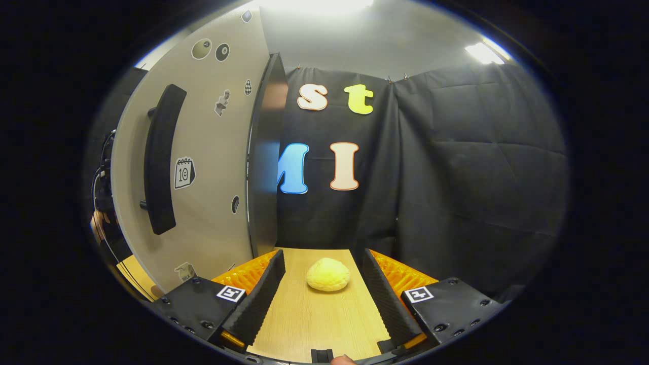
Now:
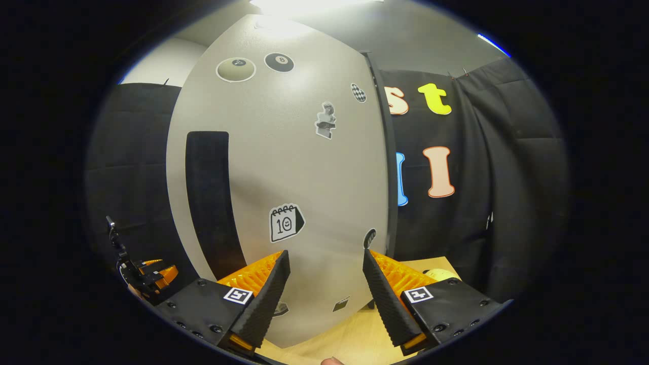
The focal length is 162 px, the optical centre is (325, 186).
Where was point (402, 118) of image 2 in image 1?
[317, 113]
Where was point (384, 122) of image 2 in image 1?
[253, 112]
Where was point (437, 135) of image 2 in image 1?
[349, 132]
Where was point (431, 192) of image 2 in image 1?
[333, 184]
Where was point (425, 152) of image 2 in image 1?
[332, 146]
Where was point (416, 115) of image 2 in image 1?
[332, 112]
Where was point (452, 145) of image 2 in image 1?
[363, 142]
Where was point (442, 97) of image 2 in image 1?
[367, 98]
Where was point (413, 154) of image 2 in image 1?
[320, 147]
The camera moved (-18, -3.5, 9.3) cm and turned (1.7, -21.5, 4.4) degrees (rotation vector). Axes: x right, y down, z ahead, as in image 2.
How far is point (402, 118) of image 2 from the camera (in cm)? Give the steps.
Same point in image 1: (317, 113)
Lens distortion: too large to triangulate
Depth ≈ 73.0 cm
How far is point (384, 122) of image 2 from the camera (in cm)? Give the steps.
Same point in image 1: (253, 112)
Lens distortion: too large to triangulate
Depth ≈ 30.0 cm
